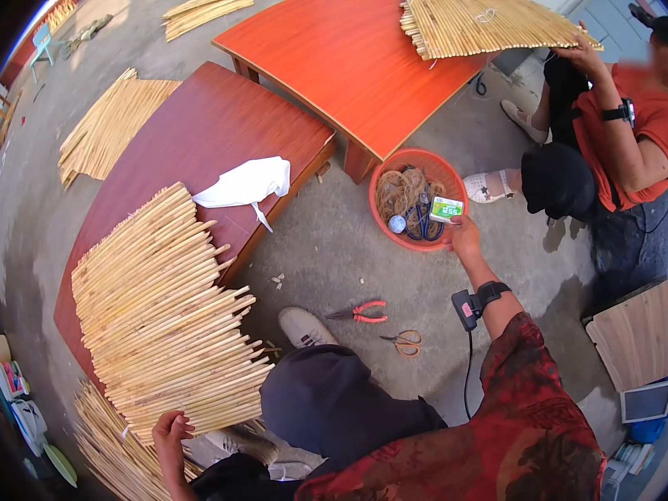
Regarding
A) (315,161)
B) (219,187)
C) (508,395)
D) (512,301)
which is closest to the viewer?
(508,395)

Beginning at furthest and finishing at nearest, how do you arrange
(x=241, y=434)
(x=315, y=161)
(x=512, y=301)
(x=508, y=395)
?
1. (x=241, y=434)
2. (x=315, y=161)
3. (x=512, y=301)
4. (x=508, y=395)

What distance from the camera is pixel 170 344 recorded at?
420 millimetres

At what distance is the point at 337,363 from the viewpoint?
0.29 metres

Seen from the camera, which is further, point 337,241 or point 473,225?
point 337,241

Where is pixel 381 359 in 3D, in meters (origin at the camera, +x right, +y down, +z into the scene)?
(0.128, 0.303, 0.659)

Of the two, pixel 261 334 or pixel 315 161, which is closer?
pixel 315 161

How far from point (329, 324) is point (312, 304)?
68mm

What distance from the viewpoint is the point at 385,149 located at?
43.8cm

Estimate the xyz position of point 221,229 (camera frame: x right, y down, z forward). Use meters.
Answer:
(-0.221, -0.041, 0.470)

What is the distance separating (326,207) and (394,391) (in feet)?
1.84

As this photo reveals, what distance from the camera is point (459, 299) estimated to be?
404 millimetres

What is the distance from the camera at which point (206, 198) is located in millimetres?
462

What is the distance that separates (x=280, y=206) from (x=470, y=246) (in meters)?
0.38

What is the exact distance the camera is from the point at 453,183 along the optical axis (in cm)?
64.3

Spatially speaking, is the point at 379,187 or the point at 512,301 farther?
the point at 379,187

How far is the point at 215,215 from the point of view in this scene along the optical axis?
46.8 centimetres

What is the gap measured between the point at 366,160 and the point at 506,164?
59.6 centimetres

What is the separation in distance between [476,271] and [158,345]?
2.112ft

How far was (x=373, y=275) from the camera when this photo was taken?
68.0 cm

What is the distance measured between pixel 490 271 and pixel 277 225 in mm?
515

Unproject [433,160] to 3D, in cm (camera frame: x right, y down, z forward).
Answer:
(27.3, -25.1, 64.5)

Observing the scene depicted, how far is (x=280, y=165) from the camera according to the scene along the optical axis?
446 mm
